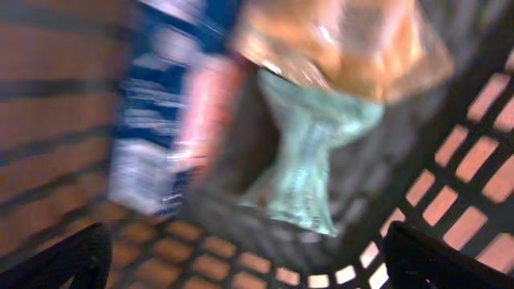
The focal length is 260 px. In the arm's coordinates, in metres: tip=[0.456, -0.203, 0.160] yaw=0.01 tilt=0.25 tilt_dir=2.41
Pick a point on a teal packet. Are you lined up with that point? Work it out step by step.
Teal packet: pixel (309, 160)
Spot straight below the gripper: (280, 156)
Gap right in the picture: about 0.020 m
Gap up in the picture: about -0.001 m
Picture right, in the arm's axes = (cos(yaw), sin(yaw)) = (cos(0.01), sin(0.01)) = (1.000, 0.010)
Picture up, in the arm's axes = (-sin(yaw), cos(yaw)) = (-0.010, 1.000)
Move = gap right * picture right + gap up * picture up = 0.020 * (1.000, 0.010) + (-0.001) * (-0.010, 1.000) = (0.020, -0.001) m
Goal = tip + move = (0.456, -0.203) + (0.020, -0.001) = (0.476, -0.204) m
Distance to move = sqrt(0.020^2 + (-0.001)^2) = 0.02002 m
Lined up (within 0.02 m)? 0.02002 >= 0.02, so no
